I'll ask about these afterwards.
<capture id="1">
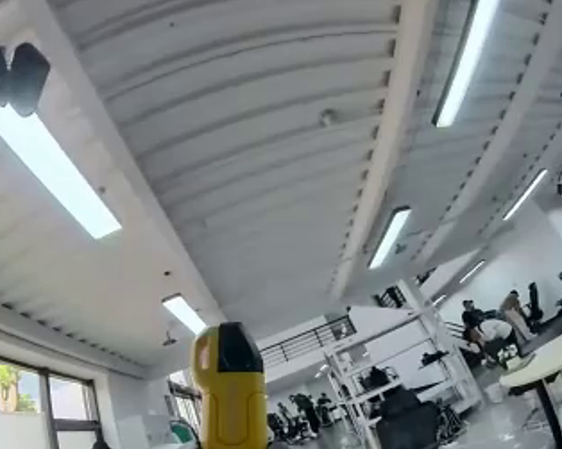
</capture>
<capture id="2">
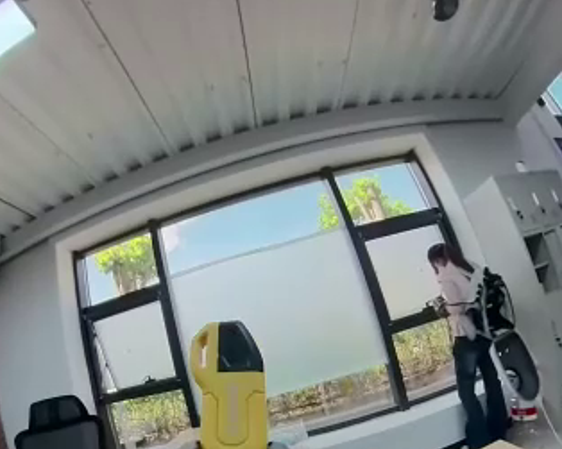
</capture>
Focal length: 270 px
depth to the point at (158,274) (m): 2.33
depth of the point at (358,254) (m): 2.45
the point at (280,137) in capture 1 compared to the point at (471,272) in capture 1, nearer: point at (280,137) in capture 1
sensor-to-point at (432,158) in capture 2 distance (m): 2.67
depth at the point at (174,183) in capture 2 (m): 2.43
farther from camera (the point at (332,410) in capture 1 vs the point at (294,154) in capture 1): point at (332,410) in capture 1
